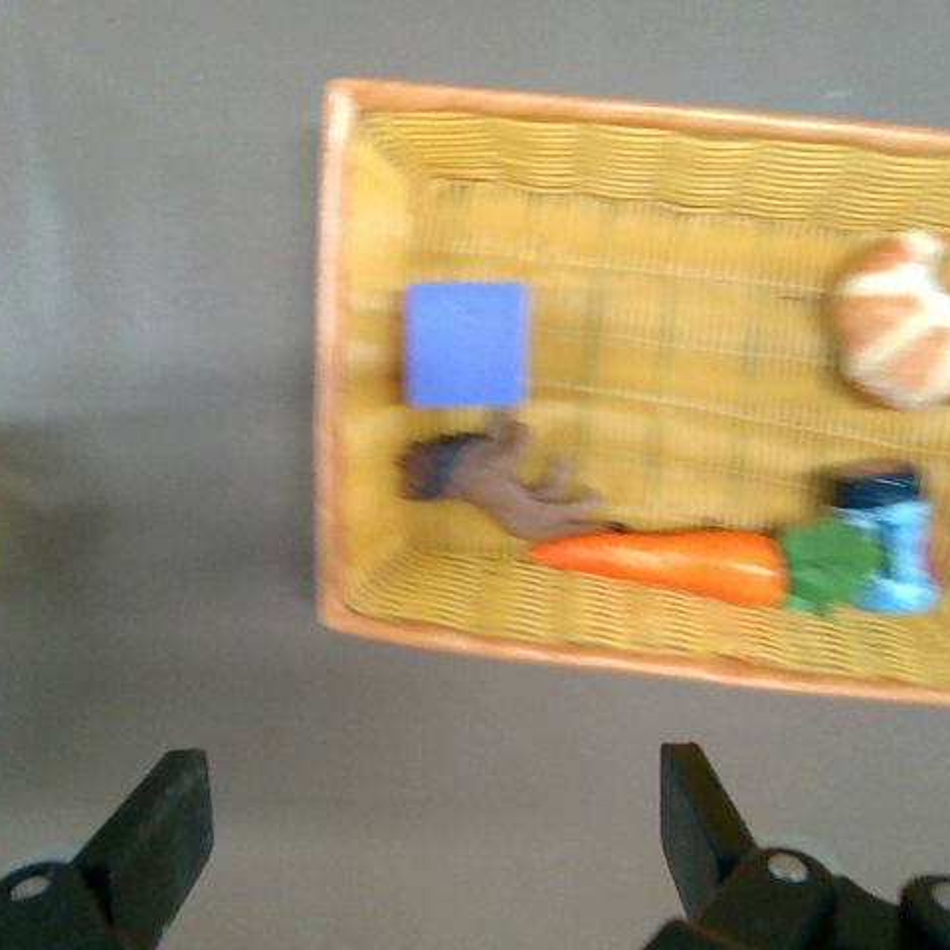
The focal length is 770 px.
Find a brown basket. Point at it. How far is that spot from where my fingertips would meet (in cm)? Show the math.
Where the fingertips would meet: pixel (438, 757), depth ≈ 16.4 cm
Brown basket: pixel (675, 238), depth ≈ 43.3 cm
Forward = object depth − fingertip depth = 43.3 − 16.4 = 26.9 cm
Right of the fingertips ≈ 11.7 cm
Down from the fingertips ≈ -19.6 cm
Distance = √(forward² + right² + down²) = √(26.9² + 11.7² + (-19.6)²) = 35.3 cm
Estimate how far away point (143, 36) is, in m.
0.428
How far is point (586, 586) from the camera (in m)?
0.457
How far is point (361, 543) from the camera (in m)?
0.431
